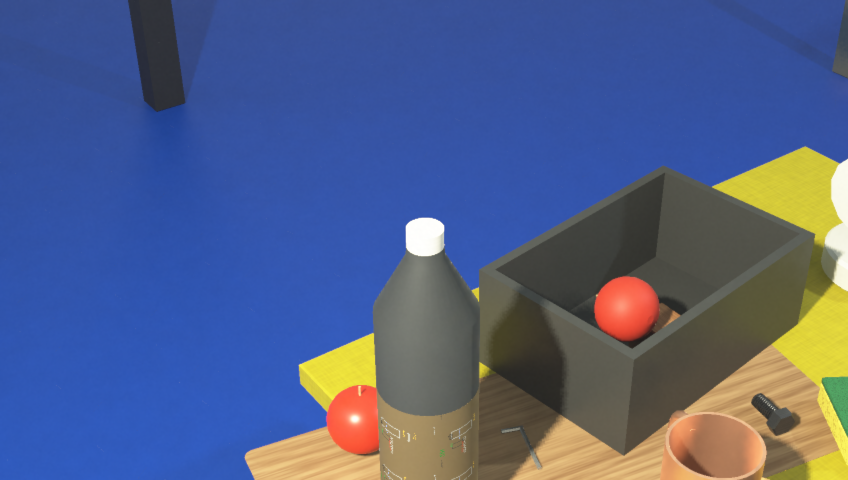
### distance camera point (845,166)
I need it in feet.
In this image, the depth of point (845,166) is roughly 4.4 ft.

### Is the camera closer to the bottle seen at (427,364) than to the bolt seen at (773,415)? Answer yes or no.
Yes.

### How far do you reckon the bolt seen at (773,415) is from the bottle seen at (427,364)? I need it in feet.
As the crow flies, the bolt seen at (773,415) to the bottle seen at (427,364) is 1.3 ft.

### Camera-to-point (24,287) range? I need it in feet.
Measured from the camera, point (24,287) is 8.6 ft away.

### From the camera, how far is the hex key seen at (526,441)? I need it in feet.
The hex key seen at (526,441) is at a depth of 3.9 ft.

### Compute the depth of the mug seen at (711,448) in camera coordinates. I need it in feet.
From where the picture was taken, the mug seen at (711,448) is about 3.6 ft away.

